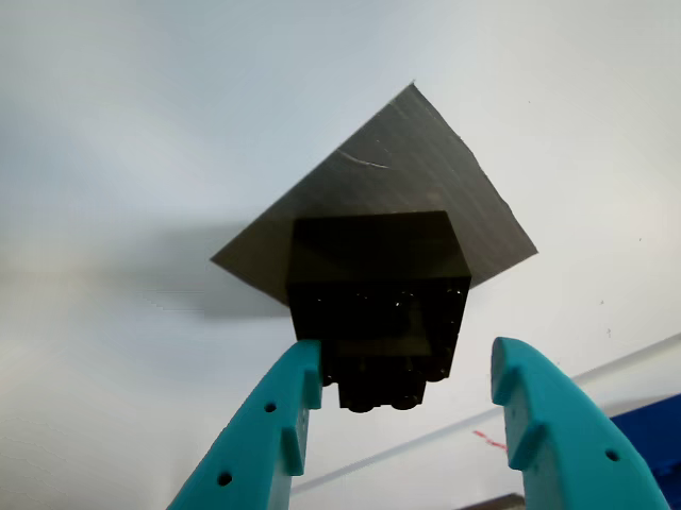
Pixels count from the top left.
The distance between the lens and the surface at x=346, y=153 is 114 mm.
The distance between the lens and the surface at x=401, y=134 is 110 mm.
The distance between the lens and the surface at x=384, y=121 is 110 mm.
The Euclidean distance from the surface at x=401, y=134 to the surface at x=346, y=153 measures 17 mm.
